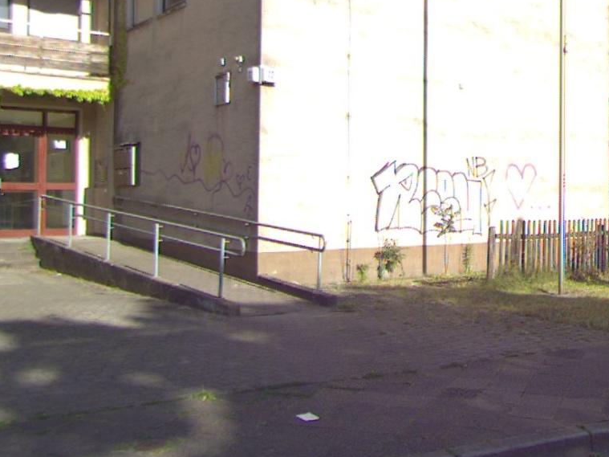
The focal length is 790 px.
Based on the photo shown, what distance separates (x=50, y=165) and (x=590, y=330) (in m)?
16.7

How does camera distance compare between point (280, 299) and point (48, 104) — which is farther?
point (48, 104)

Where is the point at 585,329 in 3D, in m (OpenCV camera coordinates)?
(2.95, 1.04, 8.02)

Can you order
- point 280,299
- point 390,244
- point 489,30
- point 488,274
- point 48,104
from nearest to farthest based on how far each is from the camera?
point 280,299 → point 488,274 → point 390,244 → point 489,30 → point 48,104

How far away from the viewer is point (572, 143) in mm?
15672

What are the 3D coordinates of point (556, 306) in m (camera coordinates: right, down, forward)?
(3.04, 0.93, 9.26)

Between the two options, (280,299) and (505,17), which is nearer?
(280,299)

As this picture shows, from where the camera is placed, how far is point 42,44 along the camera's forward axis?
678 inches

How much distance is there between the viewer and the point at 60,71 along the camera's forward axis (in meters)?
17.3

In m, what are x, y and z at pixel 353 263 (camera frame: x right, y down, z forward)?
(0.83, 0.56, 12.98)

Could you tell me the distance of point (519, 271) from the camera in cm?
1157

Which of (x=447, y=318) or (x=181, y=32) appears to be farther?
(x=181, y=32)

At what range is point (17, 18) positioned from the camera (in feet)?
55.9

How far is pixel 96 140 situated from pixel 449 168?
8402 millimetres

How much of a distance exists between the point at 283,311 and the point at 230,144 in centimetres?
376

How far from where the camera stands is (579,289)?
11.1 m

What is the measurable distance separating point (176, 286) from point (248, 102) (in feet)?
9.88

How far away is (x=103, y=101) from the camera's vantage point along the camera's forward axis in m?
18.1

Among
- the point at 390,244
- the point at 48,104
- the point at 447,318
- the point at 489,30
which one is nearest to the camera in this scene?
the point at 447,318

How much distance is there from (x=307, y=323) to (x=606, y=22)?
11.0 metres

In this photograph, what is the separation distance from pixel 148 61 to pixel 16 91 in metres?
3.70

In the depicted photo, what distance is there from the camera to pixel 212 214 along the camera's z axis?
13.4 m

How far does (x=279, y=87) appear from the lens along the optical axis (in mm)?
12263
